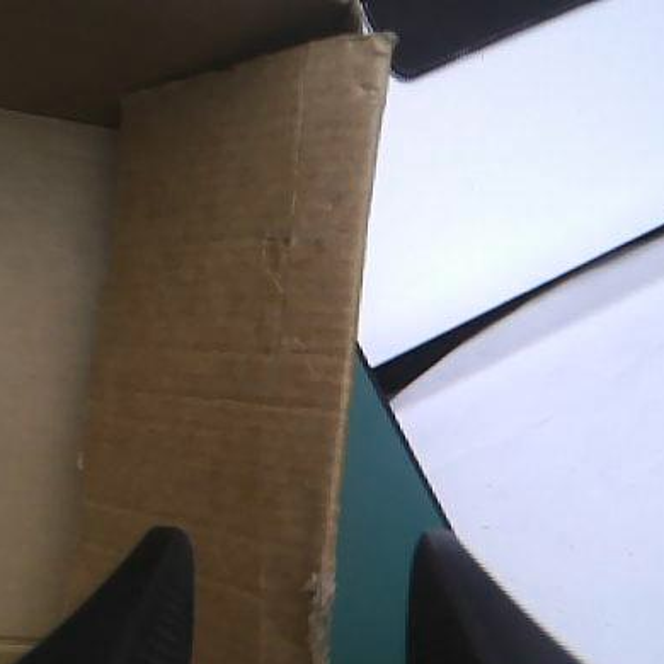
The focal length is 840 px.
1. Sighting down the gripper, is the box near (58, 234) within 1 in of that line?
No
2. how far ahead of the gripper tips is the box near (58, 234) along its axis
0.179 m
